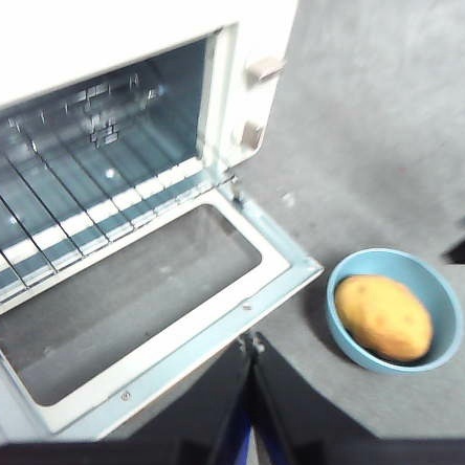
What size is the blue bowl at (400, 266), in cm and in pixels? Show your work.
Physical size ~ 12.3 cm
Opposite edges: (327, 311), (461, 311)
Size in pixels = 461 - 327 = 134 px
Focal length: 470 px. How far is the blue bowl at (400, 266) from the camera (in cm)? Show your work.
Distance = focal length * physical size / size in pixels = 470 * 12.3 / 134 = 43.1 cm
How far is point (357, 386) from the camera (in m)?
0.439
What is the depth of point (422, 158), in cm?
62.4
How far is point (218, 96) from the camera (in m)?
0.422
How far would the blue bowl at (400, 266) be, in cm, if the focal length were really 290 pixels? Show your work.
Distance = focal length * physical size / size in pixels = 290 * 12.3 / 134 = 26.6 cm
